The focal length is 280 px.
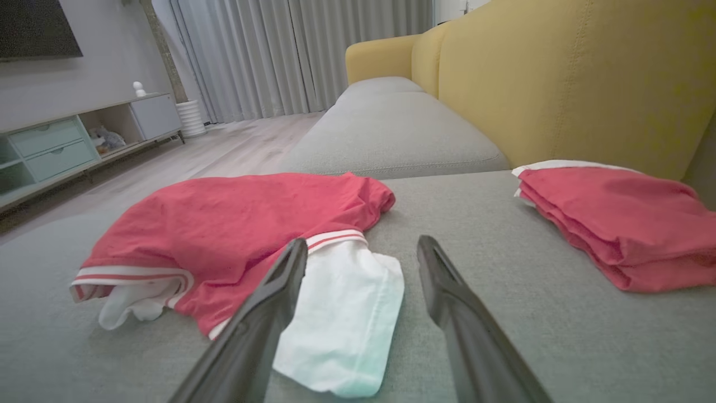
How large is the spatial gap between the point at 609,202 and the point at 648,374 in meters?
0.143

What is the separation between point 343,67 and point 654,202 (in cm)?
363.5

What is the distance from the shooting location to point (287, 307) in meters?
0.083

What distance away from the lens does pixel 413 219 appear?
30.5cm

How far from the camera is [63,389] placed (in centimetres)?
18.1

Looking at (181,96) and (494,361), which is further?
(181,96)

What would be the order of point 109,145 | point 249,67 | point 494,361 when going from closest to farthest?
1. point 494,361
2. point 109,145
3. point 249,67

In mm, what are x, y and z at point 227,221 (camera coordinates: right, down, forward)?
(-115, -2, 244)

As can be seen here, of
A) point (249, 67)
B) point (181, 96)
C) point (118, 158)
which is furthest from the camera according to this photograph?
point (249, 67)

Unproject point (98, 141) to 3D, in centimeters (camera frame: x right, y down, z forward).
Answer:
(-200.2, -63.7, 204.5)

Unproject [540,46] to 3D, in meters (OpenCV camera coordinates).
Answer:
(0.342, -0.333, 0.501)

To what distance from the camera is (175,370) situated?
18.5 centimetres

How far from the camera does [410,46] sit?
240.2 centimetres

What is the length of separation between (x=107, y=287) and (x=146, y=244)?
51mm

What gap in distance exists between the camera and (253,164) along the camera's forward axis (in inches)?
74.83

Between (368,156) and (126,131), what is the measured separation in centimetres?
266.3

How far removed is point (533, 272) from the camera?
22.2 cm

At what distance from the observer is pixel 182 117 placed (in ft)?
9.424

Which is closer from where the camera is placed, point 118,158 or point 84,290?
point 84,290

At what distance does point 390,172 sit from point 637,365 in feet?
1.632

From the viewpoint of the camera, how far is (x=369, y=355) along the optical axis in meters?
0.166

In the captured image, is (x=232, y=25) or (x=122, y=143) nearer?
(x=122, y=143)

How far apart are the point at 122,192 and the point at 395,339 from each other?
2.205 m
